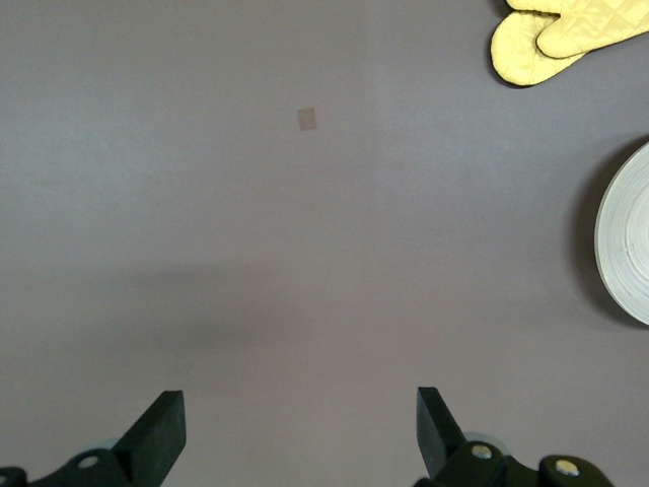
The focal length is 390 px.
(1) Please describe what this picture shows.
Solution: Two black gripper fingers reach in from the bottom over a plain grey surface, with yellow quilted mitts at the top right and part of a round white object at the right edge.
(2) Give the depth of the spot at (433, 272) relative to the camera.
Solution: 0.583 m
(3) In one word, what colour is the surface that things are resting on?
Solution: Grey
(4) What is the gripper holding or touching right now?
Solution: Nothing
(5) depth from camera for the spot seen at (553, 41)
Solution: 0.517 m
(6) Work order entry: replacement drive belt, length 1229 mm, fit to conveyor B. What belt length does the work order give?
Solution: 1229 mm
